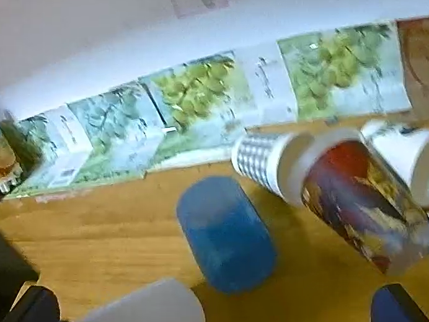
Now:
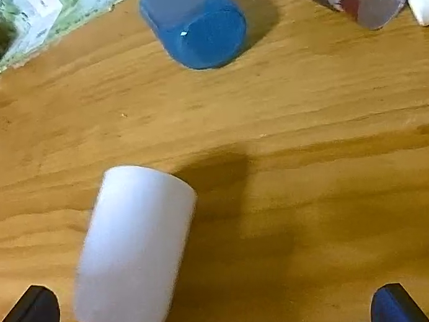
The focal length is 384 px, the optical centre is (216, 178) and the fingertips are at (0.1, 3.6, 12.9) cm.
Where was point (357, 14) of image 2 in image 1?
[385, 271]
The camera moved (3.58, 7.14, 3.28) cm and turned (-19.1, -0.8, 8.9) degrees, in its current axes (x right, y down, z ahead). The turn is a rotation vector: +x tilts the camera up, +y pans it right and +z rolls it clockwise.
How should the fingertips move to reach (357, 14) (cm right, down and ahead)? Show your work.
In image 1: (385, 271)
Lens distortion: too large to triangulate
Estimated depth ≈ 23.0 cm
Right of the camera ≈ 9.5 cm
Down from the camera ≈ -11.1 cm
Offset = (right, down, depth) - fingertips = (9.5, -11.1, 23.0) - (0.1, 3.6, 12.9) = (9.4, -14.7, 10.1) cm
Between the fingers? no
